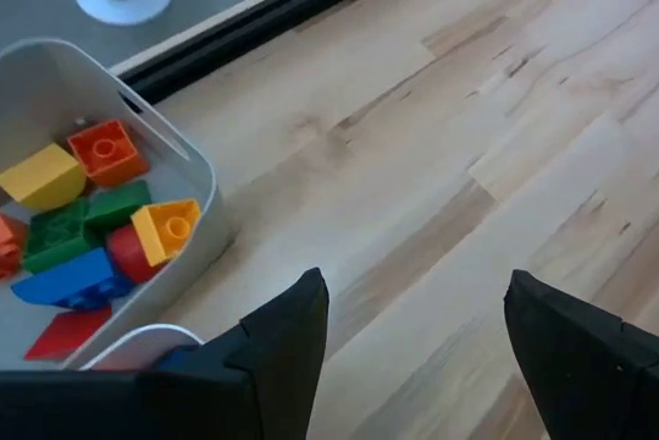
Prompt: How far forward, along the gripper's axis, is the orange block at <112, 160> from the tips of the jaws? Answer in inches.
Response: 6.1 inches

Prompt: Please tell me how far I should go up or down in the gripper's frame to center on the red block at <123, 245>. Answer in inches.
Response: 1.5 inches down

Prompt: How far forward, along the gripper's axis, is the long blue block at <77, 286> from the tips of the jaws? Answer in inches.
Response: 3.8 inches

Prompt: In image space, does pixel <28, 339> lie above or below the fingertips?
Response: below

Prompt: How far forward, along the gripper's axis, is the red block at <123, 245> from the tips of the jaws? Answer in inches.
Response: 4.7 inches

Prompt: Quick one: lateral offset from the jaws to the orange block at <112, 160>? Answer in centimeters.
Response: 18.2 centimeters left

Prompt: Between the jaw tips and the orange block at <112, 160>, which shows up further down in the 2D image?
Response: the jaw tips

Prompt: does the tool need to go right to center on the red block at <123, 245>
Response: no

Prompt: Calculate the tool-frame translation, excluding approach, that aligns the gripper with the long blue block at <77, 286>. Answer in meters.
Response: 0.178 meters left and 0.052 meters down

